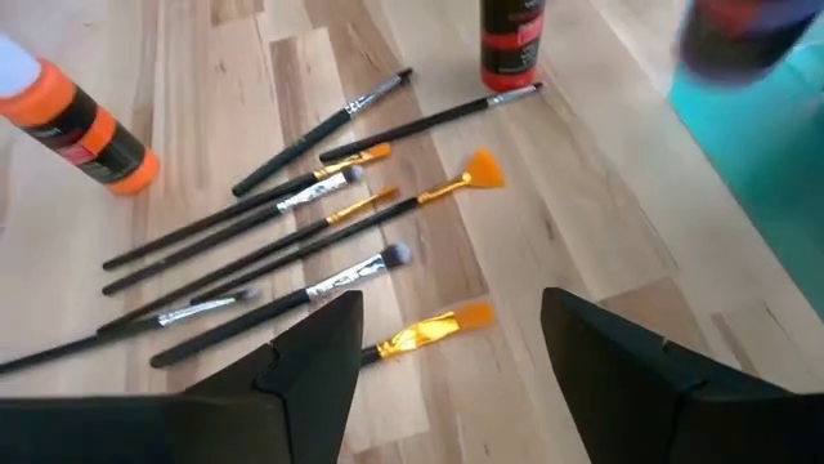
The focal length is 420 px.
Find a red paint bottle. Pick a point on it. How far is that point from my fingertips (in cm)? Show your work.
Where the fingertips would meet: pixel (460, 303), depth: about 10.9 cm
Red paint bottle: pixel (507, 62), depth: about 23.5 cm
Forward = object depth - fingertip depth = 23.5 - 10.9 = 12.6 cm
Right of the fingertips: about 3.9 cm
Down from the fingertips: about -11.5 cm
Straight-line distance = sqrt(forward^2 + right^2 + down^2) = sqrt(12.6^2 + 3.9^2 + (-11.5)^2) = 17.5 cm
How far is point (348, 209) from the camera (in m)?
0.227
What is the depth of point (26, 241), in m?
0.250
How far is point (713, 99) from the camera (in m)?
0.201
